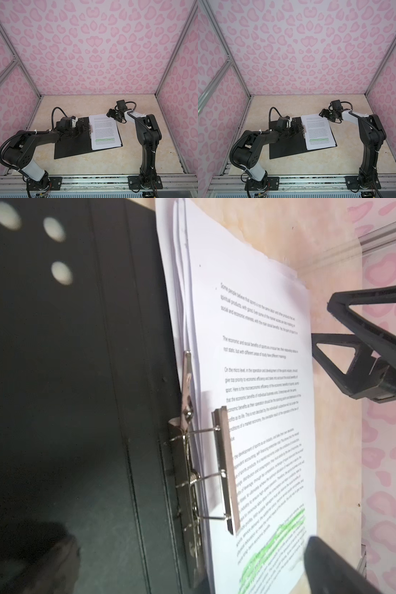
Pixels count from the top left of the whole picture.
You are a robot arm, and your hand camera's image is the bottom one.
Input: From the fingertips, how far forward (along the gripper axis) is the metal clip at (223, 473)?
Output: ~4.4 cm.
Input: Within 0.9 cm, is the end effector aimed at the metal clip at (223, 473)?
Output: No.
